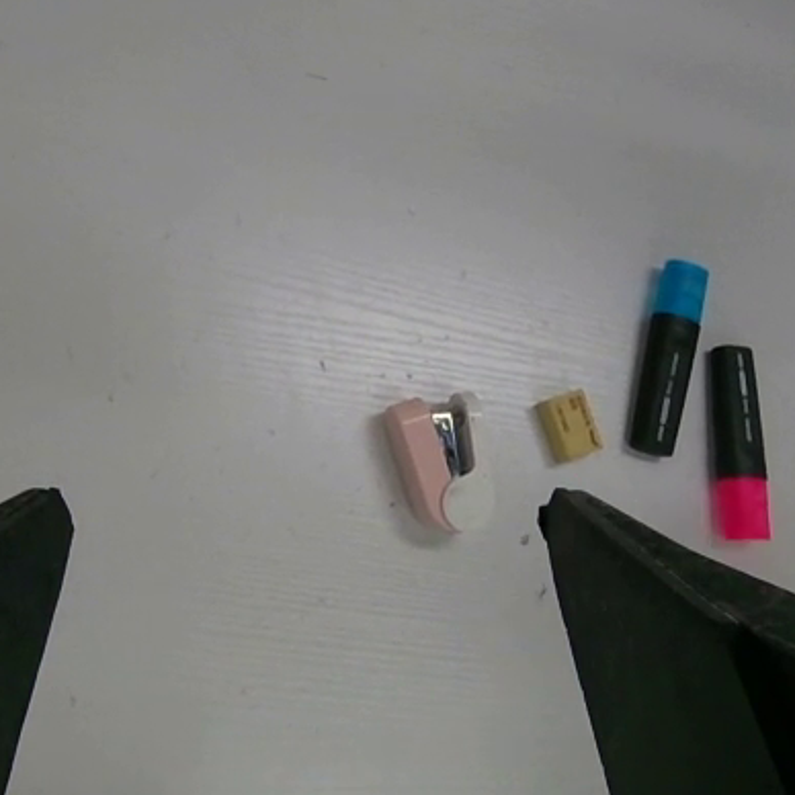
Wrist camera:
In the real world, the longest dimension of the pink-and-black highlighter at 738,468 is about 10.2 centimetres.
The camera's distance to the small tan eraser at 566,416 comes out to 39.5 centimetres.
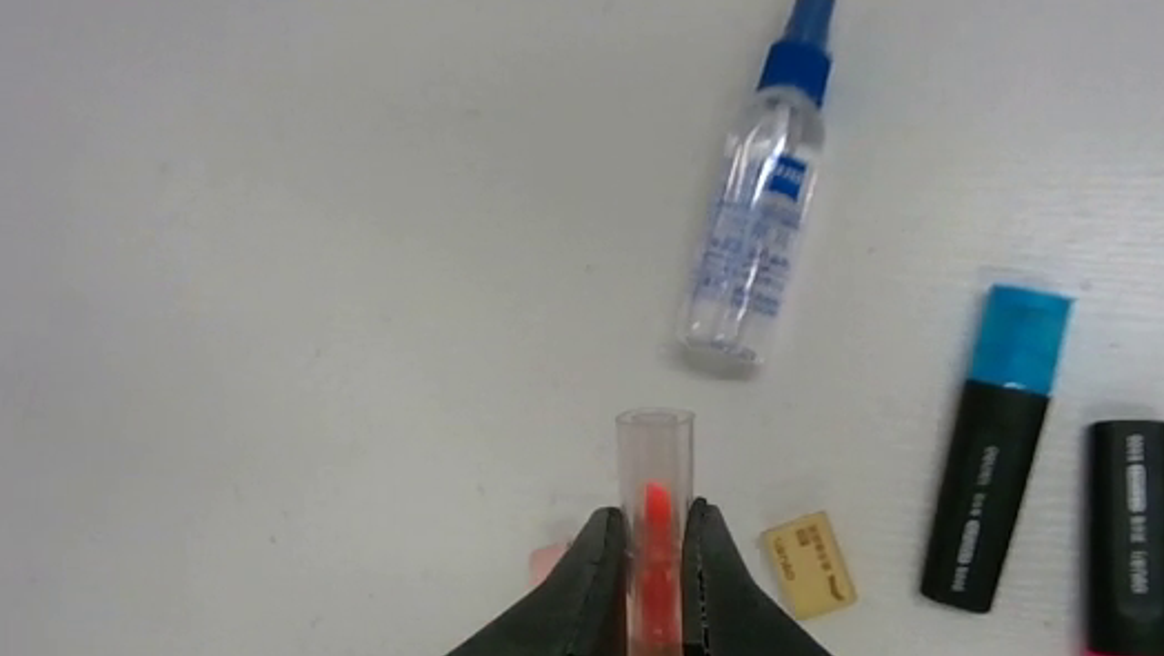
In the real world, the longest dimension of the blue-black highlighter at 1007,390 is about 10.3 centimetres.
The camera's distance to the bottle at 774,145 comes out to 28.5 centimetres.
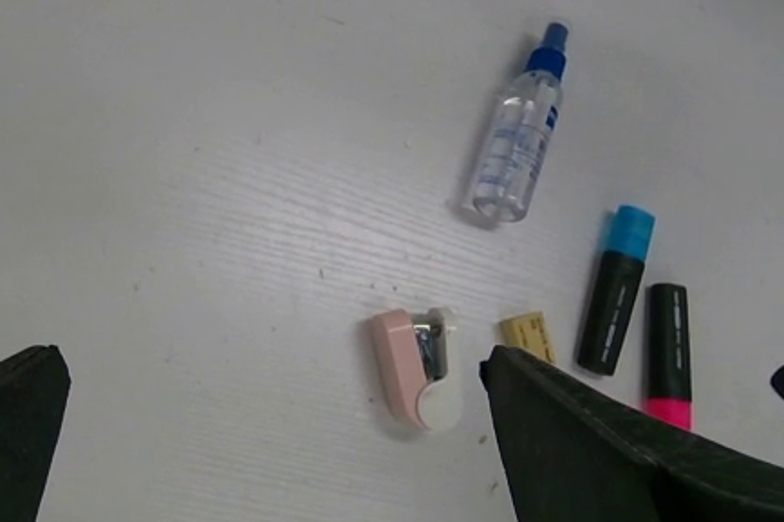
The camera's distance to the blue cap at 633,224 comes out to 42.9 centimetres.
